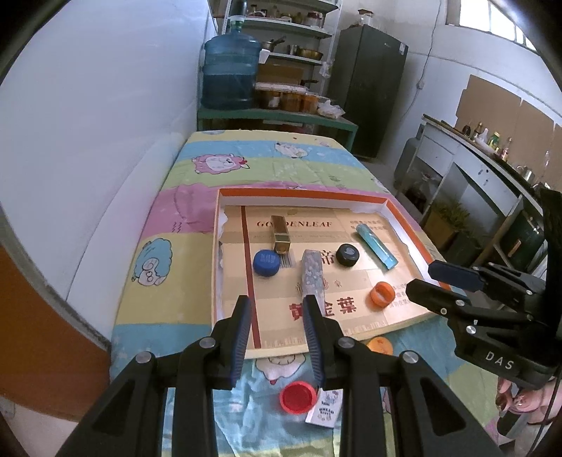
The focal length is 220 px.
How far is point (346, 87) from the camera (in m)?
1.531
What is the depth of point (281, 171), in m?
0.428
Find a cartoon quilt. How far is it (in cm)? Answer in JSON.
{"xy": [164, 308], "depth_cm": 19.1}
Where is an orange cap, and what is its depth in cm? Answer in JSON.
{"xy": [383, 294], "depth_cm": 23.5}
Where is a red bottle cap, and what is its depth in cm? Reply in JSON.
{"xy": [297, 399], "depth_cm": 14.9}
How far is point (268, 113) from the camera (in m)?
0.861
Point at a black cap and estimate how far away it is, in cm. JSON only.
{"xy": [346, 254], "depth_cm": 26.1}
